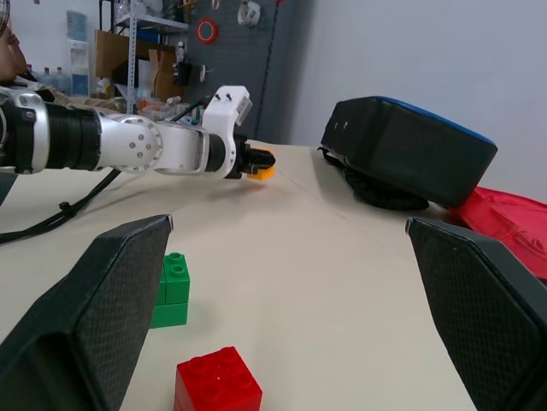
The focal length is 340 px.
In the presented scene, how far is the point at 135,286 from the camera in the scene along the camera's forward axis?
0.075m

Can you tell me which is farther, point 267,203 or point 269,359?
point 267,203

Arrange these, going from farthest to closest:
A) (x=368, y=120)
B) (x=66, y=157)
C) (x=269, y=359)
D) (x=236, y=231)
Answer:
1. (x=368, y=120)
2. (x=236, y=231)
3. (x=66, y=157)
4. (x=269, y=359)

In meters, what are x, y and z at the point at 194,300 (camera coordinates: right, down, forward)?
(-0.060, 0.077, 0.271)

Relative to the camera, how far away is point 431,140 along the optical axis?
500 millimetres

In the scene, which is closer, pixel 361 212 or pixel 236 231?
pixel 236 231

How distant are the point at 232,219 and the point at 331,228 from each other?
0.134 m

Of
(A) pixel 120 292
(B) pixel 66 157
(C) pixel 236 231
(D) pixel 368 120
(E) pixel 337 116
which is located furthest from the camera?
(E) pixel 337 116

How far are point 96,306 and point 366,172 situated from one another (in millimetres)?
491

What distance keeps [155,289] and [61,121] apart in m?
0.262

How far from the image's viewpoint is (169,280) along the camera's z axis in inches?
9.05

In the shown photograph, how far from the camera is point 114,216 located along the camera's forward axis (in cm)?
37.5

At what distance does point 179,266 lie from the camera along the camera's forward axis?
24.1cm

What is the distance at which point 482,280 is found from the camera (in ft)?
0.222

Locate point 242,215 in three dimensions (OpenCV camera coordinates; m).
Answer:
(-0.035, 0.015, 0.440)

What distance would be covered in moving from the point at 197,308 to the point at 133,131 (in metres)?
0.181

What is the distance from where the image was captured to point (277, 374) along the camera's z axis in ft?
0.711

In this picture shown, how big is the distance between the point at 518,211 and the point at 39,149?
625 millimetres

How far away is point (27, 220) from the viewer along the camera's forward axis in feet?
1.088

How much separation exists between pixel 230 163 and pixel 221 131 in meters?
0.043

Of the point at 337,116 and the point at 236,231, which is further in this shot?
the point at 337,116

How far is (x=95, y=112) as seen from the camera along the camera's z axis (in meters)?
0.311

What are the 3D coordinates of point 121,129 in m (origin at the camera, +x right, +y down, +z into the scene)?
(-0.140, -0.070, 0.319)
